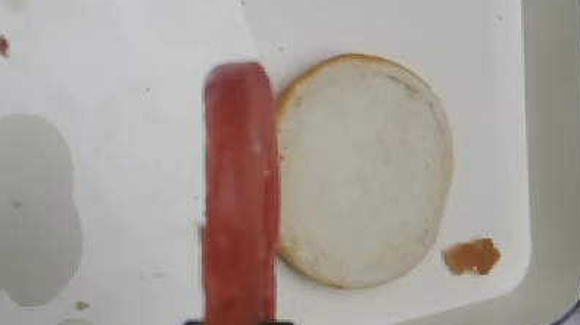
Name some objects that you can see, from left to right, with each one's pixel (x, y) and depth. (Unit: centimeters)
round white bread slice: [367, 147], 26.6 cm
small orange-brown food piece: [480, 256], 30.8 cm

